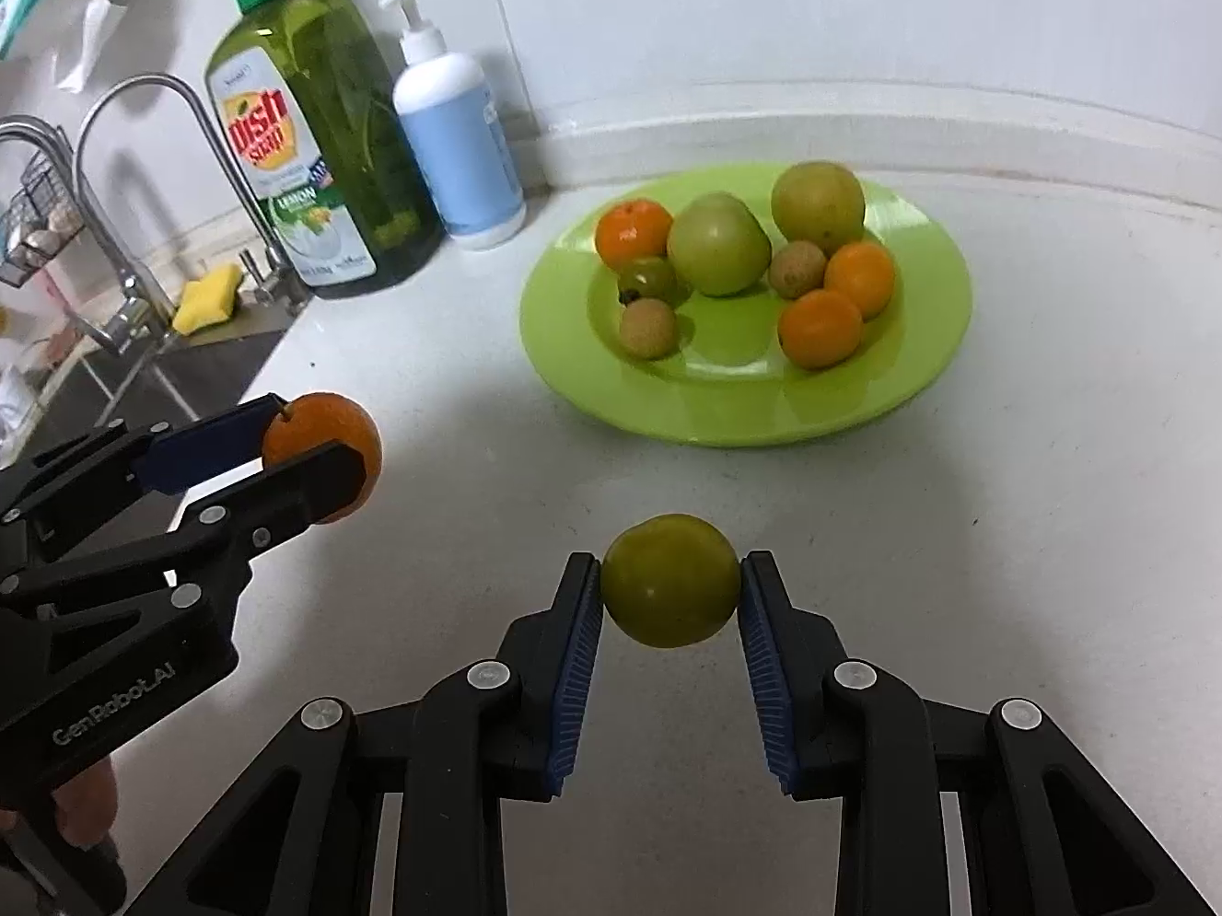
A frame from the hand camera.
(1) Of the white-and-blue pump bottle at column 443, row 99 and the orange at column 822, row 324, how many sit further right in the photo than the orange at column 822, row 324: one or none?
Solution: none
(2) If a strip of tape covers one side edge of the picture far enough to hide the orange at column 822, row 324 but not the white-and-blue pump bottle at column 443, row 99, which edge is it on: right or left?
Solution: right
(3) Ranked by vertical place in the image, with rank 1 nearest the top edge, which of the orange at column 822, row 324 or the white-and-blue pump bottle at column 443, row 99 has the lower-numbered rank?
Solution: the white-and-blue pump bottle
